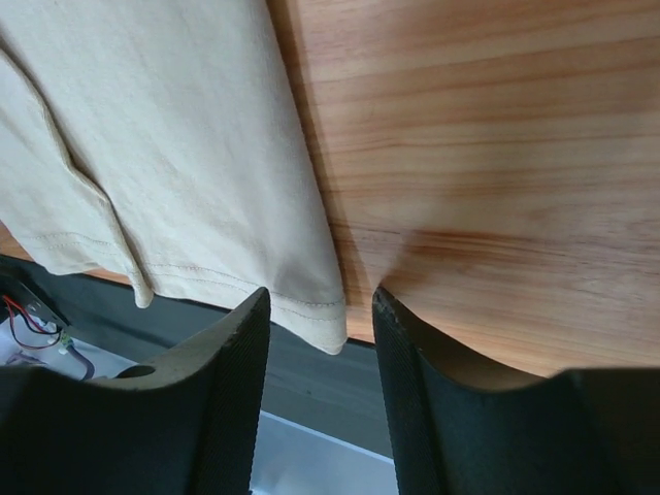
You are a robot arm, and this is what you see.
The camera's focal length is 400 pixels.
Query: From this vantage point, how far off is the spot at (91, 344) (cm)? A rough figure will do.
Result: ~41 cm
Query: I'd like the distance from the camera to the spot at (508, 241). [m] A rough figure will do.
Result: ~0.11 m
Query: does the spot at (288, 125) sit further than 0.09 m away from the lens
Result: Yes
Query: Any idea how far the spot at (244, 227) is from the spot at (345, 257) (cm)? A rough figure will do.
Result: ~4 cm
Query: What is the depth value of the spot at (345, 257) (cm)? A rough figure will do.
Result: ~14 cm
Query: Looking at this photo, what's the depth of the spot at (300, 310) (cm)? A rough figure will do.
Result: ~16 cm
